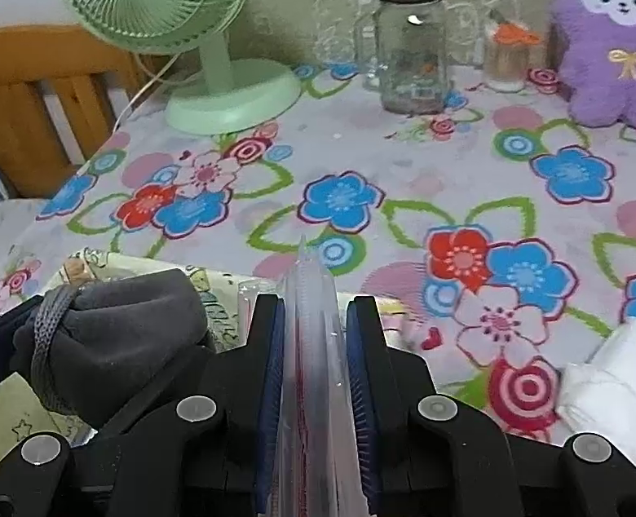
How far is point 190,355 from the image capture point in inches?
5.39

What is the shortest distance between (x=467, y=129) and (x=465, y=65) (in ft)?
0.535

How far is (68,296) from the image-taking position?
0.139m

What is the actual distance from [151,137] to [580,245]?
47.9 centimetres

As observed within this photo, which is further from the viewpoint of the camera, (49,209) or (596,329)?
(49,209)

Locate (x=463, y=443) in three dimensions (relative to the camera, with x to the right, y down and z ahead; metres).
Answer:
(0.023, 0.030, 0.074)

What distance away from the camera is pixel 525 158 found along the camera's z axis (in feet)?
1.460

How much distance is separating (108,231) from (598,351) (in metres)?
0.422

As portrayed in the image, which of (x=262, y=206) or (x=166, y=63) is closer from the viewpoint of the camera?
(x=262, y=206)

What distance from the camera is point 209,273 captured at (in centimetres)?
25.2

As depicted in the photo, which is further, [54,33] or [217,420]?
[54,33]

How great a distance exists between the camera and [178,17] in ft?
1.387

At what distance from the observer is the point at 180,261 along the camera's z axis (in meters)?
0.409

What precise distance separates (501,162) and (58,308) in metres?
0.413

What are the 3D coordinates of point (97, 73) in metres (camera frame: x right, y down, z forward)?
(-0.367, -0.295, 0.732)

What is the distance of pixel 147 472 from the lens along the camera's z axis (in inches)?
2.64

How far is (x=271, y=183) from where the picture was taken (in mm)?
469
